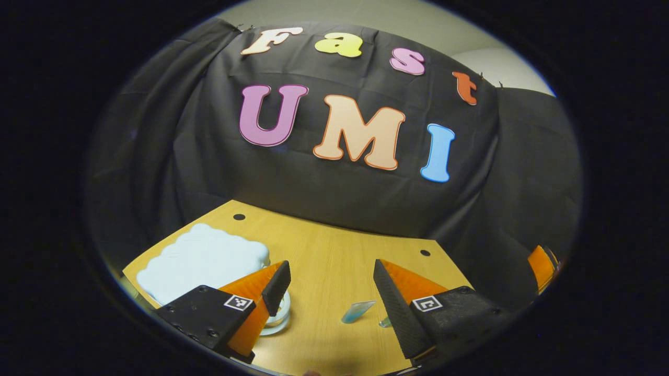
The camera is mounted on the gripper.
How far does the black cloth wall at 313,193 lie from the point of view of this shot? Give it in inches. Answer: I'd estimate 27in.
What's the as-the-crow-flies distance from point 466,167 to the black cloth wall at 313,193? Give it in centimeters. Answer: I get 75cm.
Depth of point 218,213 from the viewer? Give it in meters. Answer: I'd say 0.59m.
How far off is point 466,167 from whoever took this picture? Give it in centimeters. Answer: I'd estimate 62cm.
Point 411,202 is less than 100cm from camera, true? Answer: yes
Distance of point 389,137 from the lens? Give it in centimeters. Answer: I'd estimate 61cm.
